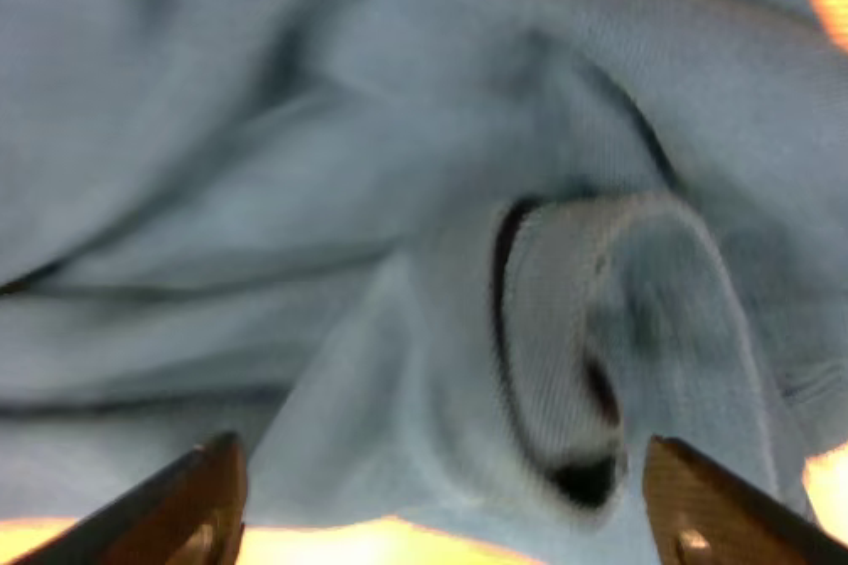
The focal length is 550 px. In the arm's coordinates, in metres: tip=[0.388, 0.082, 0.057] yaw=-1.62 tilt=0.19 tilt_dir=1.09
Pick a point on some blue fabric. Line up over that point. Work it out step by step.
Blue fabric: at (452, 220)
Going straight down, the gripper lands at: (489, 338)
Error right in the picture ≈ -0.012 m
Error up in the picture ≈ 0.025 m
Picture right, in the arm's axes = (cos(yaw), sin(yaw)) = (cos(-1.62), sin(-1.62)) = (-0.049, -0.999)
Picture up, in the arm's axes = (-sin(yaw), cos(yaw)) = (0.999, -0.049)
Move = error right × picture right + error up × picture up = -0.012 × (-0.049, -0.999) + 0.025 × (0.999, -0.049) = (0.026, 0.011) m
Target = tip + move = (0.388, 0.082) + (0.026, 0.011) = (0.414, 0.093) m
Length of the move = √(0.026² + 0.011²) = 0.028 m
Already lined up (within 0.02 m)? 0.028 ≥ 0.02, so no
